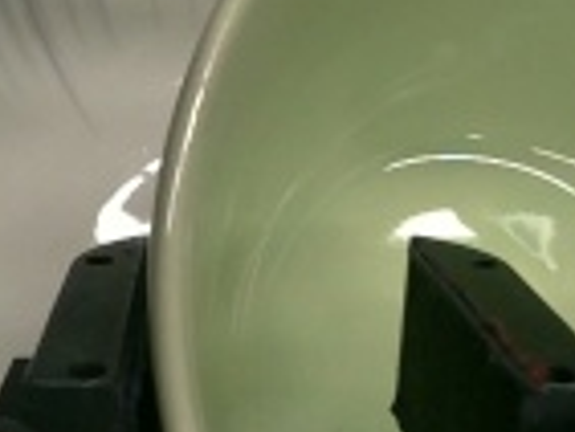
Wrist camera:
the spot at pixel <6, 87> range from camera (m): 0.130
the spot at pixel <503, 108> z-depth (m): 0.138
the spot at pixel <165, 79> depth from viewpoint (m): 0.143
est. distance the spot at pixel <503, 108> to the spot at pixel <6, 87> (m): 0.075
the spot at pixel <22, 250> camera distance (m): 0.130
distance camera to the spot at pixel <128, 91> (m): 0.140
